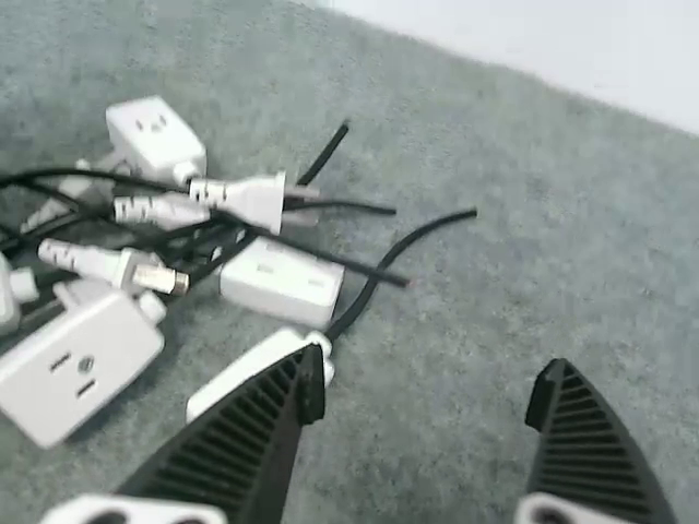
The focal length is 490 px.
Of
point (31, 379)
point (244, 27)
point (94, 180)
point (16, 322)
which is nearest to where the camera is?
point (31, 379)

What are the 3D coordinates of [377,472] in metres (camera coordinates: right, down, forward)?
(0.006, 0.077, 0.182)

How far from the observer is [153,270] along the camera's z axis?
7.32 inches

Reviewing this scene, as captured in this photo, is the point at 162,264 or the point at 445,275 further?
the point at 445,275

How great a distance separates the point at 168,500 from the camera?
0.07 meters

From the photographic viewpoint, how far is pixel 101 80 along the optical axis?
25.2cm

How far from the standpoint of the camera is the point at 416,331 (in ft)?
0.72

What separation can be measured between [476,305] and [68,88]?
0.23 m

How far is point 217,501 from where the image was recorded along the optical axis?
0.08 meters

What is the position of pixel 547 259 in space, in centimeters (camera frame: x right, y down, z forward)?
(10.1, -0.2, 26.6)

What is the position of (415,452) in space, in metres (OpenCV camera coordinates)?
(0.021, 0.073, 0.189)

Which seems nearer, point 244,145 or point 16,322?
point 16,322

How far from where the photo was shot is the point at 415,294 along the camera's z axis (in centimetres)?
23.0

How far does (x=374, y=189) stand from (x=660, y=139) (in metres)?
0.25

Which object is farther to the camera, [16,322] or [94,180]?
[94,180]

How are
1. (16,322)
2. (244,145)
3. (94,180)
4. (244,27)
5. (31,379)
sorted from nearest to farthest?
(31,379), (16,322), (94,180), (244,145), (244,27)

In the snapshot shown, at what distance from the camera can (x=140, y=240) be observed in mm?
204

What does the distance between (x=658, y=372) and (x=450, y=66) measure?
0.770ft

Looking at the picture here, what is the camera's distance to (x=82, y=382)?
0.16 m

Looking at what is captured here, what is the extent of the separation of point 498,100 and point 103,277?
274 mm

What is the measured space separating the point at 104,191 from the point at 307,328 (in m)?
0.11

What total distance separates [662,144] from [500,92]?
130 mm

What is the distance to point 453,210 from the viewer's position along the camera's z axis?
26.8 centimetres
